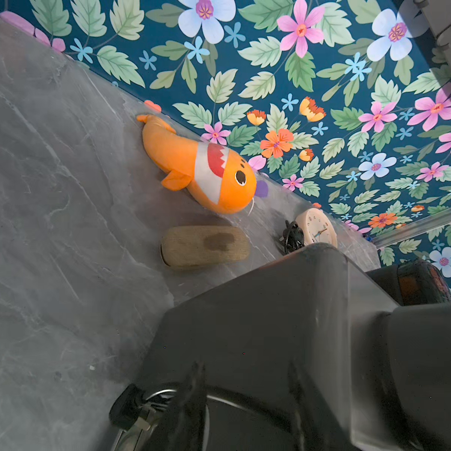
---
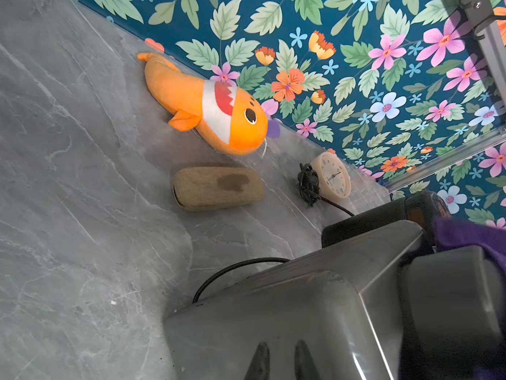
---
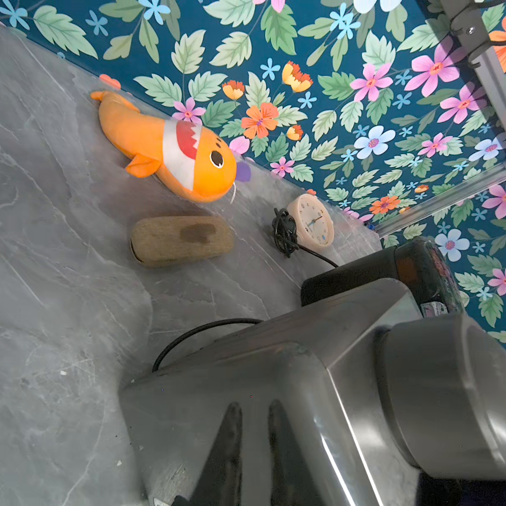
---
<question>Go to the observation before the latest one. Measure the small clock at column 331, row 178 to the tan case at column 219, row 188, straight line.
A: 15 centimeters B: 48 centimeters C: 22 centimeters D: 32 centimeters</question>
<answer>D</answer>
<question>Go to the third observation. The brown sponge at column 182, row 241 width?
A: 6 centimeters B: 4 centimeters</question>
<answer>A</answer>
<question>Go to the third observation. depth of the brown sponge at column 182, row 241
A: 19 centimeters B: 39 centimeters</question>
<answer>B</answer>
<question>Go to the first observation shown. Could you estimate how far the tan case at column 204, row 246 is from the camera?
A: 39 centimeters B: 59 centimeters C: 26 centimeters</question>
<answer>A</answer>
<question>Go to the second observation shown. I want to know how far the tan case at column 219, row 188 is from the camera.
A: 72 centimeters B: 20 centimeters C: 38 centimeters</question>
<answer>C</answer>
